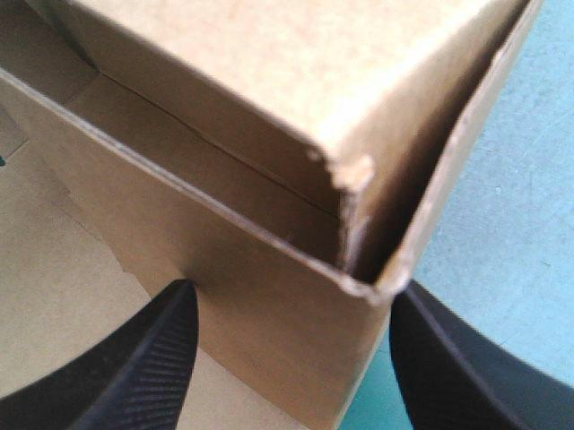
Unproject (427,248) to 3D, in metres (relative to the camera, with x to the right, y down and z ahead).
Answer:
(0.082, 0.032, 0.258)

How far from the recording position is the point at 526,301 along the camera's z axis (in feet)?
0.785

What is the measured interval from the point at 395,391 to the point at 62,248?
0.223 metres

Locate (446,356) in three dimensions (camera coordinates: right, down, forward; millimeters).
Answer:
(30, 31, 85)

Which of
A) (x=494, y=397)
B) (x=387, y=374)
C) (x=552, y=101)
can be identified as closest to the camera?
(x=494, y=397)

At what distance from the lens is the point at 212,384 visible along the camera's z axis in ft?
0.806

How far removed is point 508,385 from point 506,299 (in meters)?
0.191

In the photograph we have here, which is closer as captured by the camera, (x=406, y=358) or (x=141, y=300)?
(x=406, y=358)

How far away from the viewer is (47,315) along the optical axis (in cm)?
27.8

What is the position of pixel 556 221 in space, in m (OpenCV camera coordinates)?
(0.153, 0.016, 0.253)

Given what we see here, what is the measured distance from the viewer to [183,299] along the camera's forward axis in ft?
0.352

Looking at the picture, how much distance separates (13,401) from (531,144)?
0.941ft

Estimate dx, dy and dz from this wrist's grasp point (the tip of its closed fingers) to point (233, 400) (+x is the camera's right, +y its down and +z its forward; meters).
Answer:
(-0.030, 0.080, 0.119)

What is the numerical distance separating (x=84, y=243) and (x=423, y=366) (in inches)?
10.01

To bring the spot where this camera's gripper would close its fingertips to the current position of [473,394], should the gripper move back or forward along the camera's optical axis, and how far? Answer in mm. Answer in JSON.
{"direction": "back", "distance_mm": 50}

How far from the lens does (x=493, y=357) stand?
81mm

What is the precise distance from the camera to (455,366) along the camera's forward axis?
8.0 cm

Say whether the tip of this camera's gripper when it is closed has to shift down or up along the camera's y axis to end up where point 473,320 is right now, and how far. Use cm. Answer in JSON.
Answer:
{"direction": "down", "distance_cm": 3.6}

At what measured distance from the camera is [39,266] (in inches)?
11.50

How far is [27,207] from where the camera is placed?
0.311 m

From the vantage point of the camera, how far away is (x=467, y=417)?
0.075m

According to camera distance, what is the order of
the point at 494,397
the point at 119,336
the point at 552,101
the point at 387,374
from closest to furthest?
the point at 494,397
the point at 119,336
the point at 387,374
the point at 552,101

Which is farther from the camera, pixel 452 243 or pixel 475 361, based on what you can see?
pixel 452 243

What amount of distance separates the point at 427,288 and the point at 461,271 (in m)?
0.021

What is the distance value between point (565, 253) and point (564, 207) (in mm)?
27

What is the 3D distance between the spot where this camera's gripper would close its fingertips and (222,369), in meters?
0.146

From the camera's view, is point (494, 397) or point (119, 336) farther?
point (119, 336)
